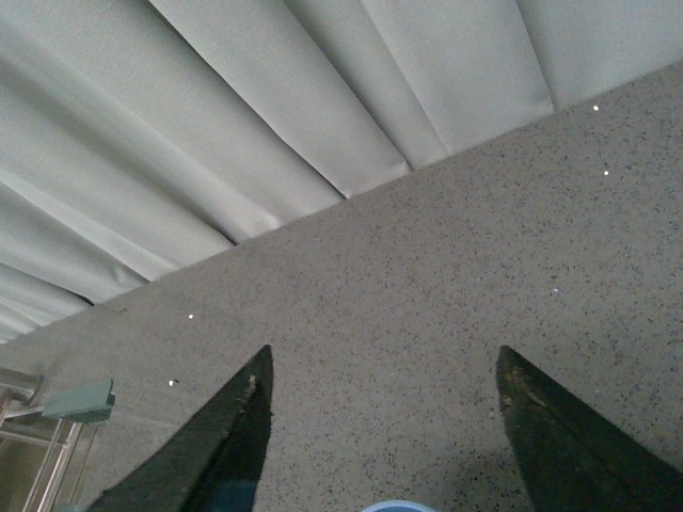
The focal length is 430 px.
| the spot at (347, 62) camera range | 35.8 centimetres |
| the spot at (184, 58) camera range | 34.7 centimetres |
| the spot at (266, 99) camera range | 35.4 centimetres |
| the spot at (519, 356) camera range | 9.3 centimetres |
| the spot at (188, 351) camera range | 51.5 centimetres |
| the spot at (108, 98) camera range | 38.8 centimetres |
